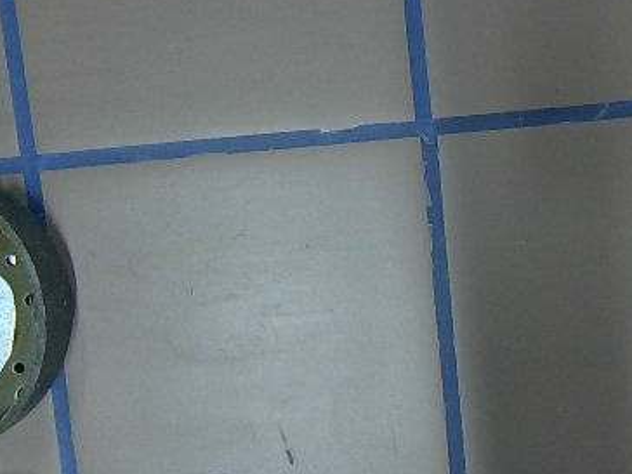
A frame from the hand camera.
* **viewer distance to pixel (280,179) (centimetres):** 48.7
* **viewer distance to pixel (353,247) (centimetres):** 48.6
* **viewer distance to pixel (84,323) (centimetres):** 51.5
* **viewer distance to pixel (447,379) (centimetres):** 49.0
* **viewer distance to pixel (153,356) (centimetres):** 51.2
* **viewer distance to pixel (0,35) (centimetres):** 49.7
